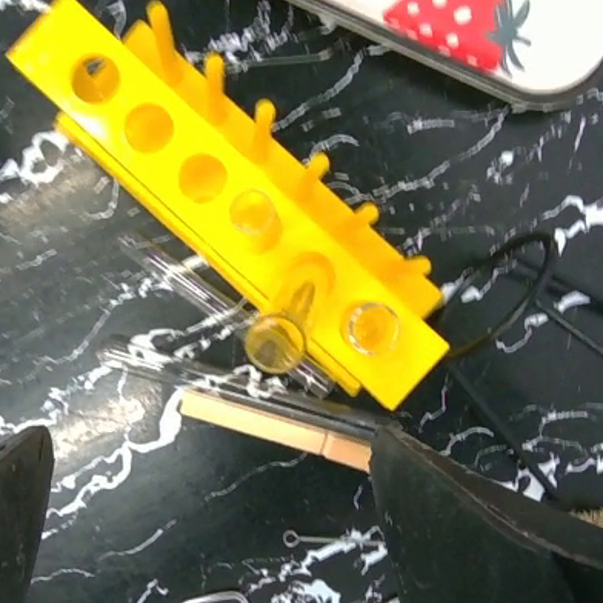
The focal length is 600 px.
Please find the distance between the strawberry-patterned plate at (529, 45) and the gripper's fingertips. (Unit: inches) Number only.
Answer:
13.0
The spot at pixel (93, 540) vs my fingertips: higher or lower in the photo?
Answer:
lower
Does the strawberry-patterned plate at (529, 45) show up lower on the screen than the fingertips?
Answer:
no
